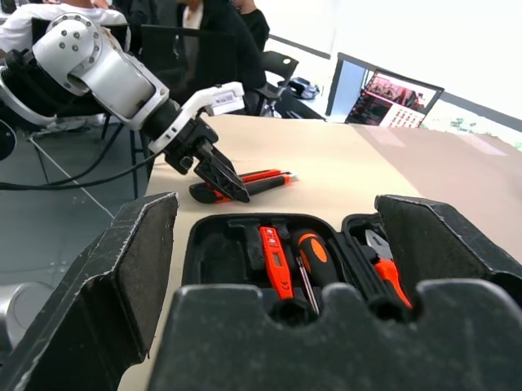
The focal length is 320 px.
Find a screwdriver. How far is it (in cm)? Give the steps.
Pixel: (318, 261)
Endpoints: (303, 261), (328, 252)
Size in pixels = √((328 − 303)² + (261 − 252)²) = 27 px
True size ≈ 2.4 cm
Distance from the camera = focal length × true size / size in pixels = 320 × 2.4 / 27 = 28.4 cm
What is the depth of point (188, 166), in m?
0.35
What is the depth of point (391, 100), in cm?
100.2
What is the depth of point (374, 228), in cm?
34.2
